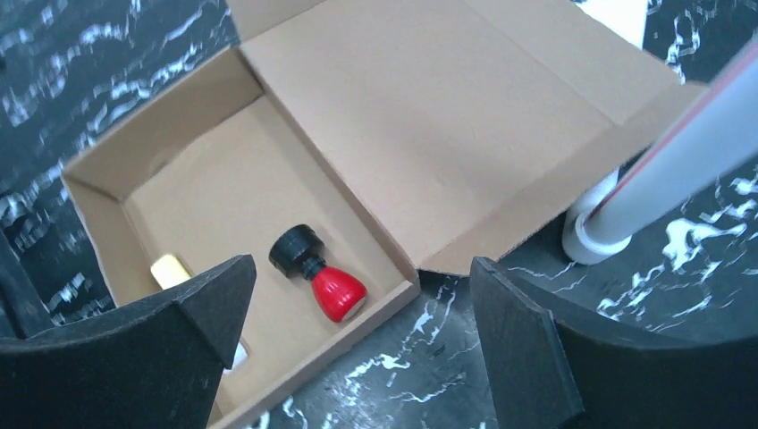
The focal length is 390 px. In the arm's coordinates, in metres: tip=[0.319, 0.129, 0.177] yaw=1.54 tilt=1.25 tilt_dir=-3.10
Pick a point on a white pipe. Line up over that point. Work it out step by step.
White pipe: pixel (709, 143)
Where the gripper would land: (410, 315)
Gap right in the image ≈ 0.123 m
Gap up in the image ≈ 0.031 m
Image right, in the arm's axes = (cos(yaw), sin(yaw)) = (cos(1.54), sin(1.54)) = (0.031, 1.000)
Image up, in the arm's axes = (-sin(yaw), cos(yaw)) = (-1.000, 0.031)
Move = gap right × image right + gap up × image up = 0.123 × (0.031, 1.000) + 0.031 × (-1.000, 0.031) = (-0.027, 0.124) m
Target = tip + move = (0.319, 0.129) + (-0.027, 0.124) = (0.292, 0.253) m
Length of the move = √((-0.027)² + 0.124²) = 0.127 m
Lined up before moving (within 0.02 m)? 0.127 ≥ 0.02, so no
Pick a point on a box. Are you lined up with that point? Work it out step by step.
Box: pixel (408, 124)
Where the gripper would land: (410, 315)
Gap right in the image ≈ 0.012 m
Gap up in the image ≈ 0.131 m
Image right, in the arm's axes = (cos(yaw), sin(yaw)) = (cos(1.54), sin(1.54)) = (0.031, 1.000)
Image up, in the arm's axes = (-sin(yaw), cos(yaw)) = (-1.000, 0.031)
Move = gap right × image right + gap up × image up = 0.012 × (0.031, 1.000) + 0.131 × (-1.000, 0.031) = (-0.131, 0.016) m
Target = tip + move = (0.319, 0.129) + (-0.131, 0.016) = (0.188, 0.145) m
Length of the move = √((-0.131)² + 0.016²) = 0.132 m
Lined up (within 0.02 m)? 0.132 ≥ 0.02, so no
